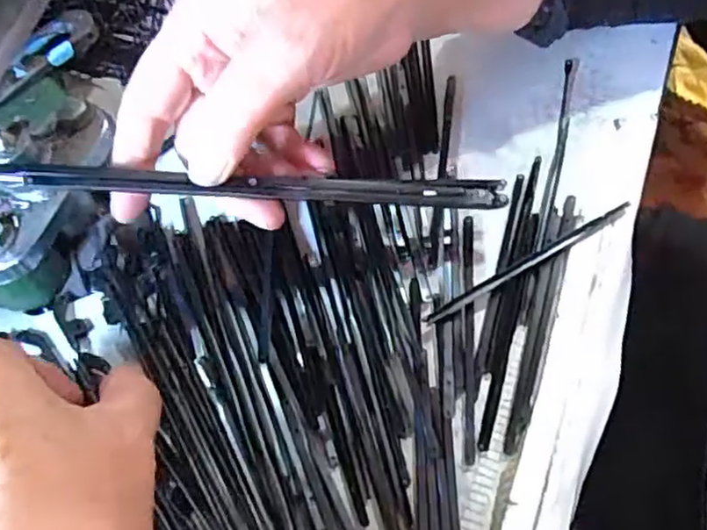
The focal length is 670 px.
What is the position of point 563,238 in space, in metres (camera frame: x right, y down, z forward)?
(0.084, -0.011, 0.266)

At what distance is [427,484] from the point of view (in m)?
0.23

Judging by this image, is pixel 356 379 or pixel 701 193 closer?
pixel 356 379

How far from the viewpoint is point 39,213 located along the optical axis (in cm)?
25.4

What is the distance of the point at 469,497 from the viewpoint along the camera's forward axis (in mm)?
231

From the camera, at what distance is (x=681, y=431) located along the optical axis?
40.3 centimetres

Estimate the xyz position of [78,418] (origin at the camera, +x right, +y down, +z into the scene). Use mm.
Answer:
(-76, 42, 183)

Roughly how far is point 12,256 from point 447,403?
0.17m

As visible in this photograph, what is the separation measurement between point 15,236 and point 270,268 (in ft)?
0.32

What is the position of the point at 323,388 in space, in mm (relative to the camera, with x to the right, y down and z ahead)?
(-11, 46, 247)

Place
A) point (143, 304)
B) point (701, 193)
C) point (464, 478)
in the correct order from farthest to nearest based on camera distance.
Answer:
point (701, 193) > point (143, 304) > point (464, 478)

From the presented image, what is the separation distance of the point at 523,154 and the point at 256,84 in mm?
130

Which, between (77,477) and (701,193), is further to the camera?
(701,193)

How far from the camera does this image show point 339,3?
211mm

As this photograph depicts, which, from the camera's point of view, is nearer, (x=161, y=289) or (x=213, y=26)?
(x=213, y=26)

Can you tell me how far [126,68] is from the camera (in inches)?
13.10

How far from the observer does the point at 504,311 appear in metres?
0.26

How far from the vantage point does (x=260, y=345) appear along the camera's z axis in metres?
0.25

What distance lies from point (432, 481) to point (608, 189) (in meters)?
0.14

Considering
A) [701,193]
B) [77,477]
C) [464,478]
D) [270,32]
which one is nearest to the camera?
[77,477]

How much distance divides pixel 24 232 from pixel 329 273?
0.12 meters

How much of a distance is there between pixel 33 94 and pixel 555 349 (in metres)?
0.25

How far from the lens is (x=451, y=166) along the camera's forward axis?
0.956 ft
